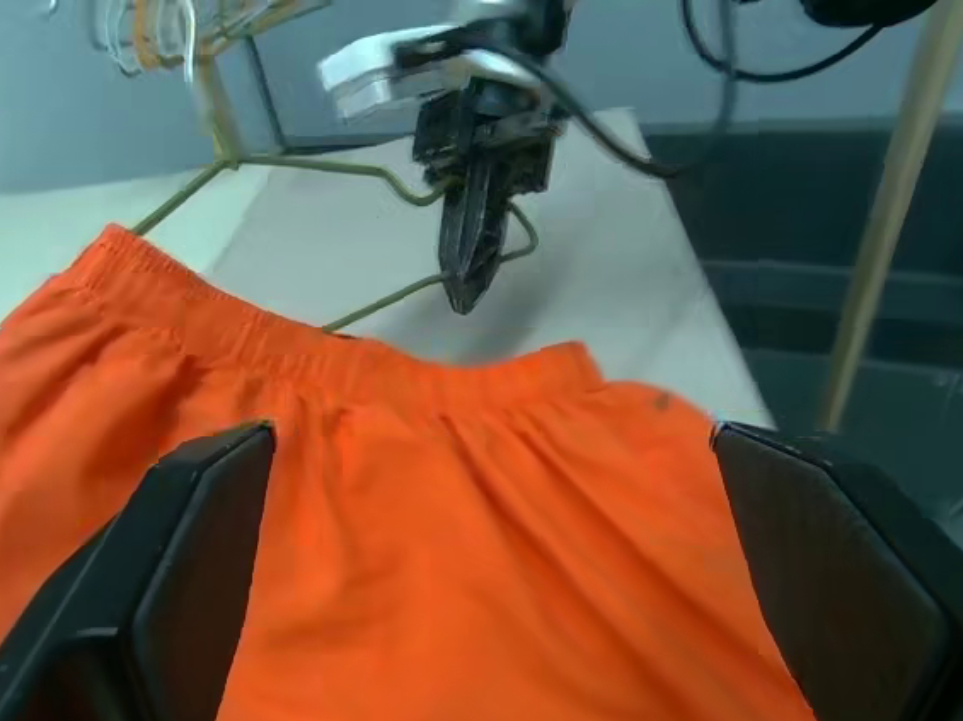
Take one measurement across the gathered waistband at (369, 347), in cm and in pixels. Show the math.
True size: about 21.9 cm
Edges: (66, 270), (550, 393)
Size in pixels = sqrt((550 - 66)^2 + (393 - 270)^2) = 499 px
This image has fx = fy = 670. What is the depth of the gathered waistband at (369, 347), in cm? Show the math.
Distance = focal length * true size / size in pixels = 670 * 21.9 / 499 = 29.4 cm
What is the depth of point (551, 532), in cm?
25.8
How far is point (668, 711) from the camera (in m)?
0.216
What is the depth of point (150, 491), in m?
0.075
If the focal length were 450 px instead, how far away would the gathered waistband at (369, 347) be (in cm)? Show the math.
Distance = focal length * true size / size in pixels = 450 * 21.9 / 499 = 19.7 cm
